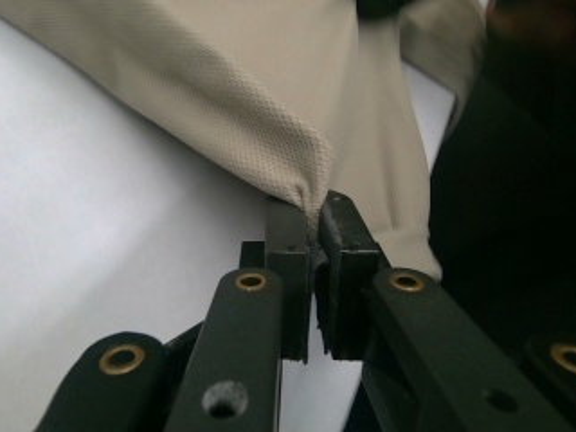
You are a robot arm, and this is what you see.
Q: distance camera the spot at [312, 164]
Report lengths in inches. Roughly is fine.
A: Estimated at 4 in.
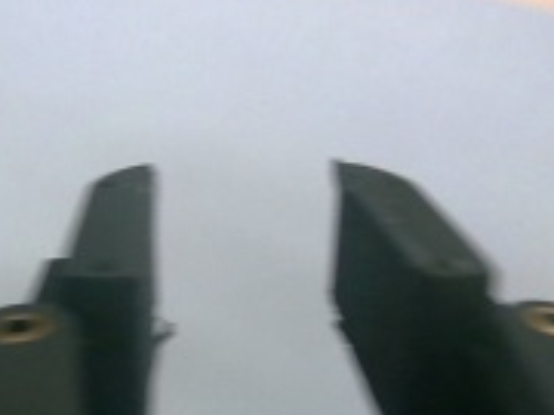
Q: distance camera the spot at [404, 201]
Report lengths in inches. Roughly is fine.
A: Estimated at 4 in.
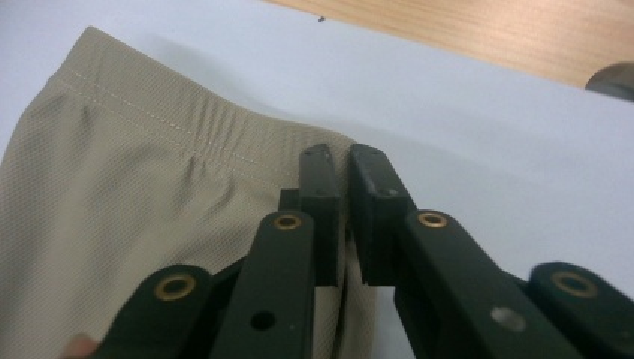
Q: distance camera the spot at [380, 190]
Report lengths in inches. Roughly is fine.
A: Estimated at 3 in.
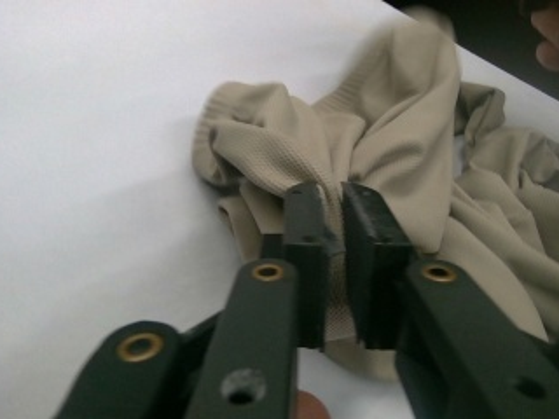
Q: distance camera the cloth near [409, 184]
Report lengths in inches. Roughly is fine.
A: Estimated at 6 in.
